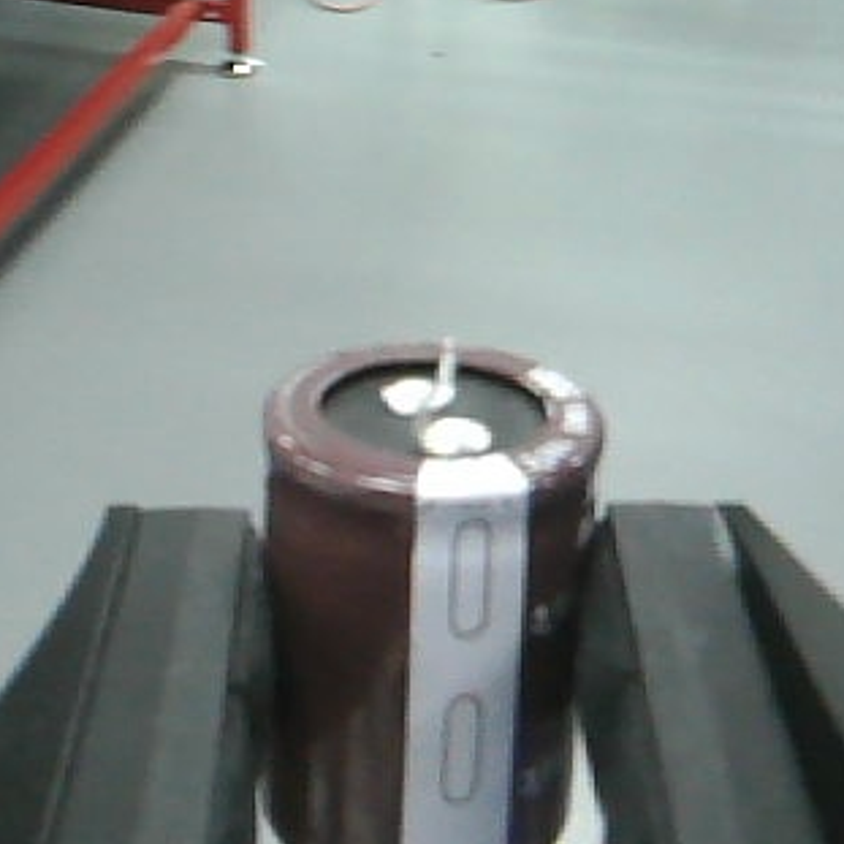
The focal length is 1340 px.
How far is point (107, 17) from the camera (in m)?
2.795
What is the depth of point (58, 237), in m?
2.124
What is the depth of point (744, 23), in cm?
288.0
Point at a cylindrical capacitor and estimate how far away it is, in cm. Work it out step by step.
Location: (430, 525)
Edge pixels: (275, 625), (573, 625)
Apparent size = 573 - 275 = 298 px
Actual size ≈ 2.5 cm
Distance from the camera = focal length * actual size / apparent size = 1340 * 2.5 / 298 = 11.2 cm
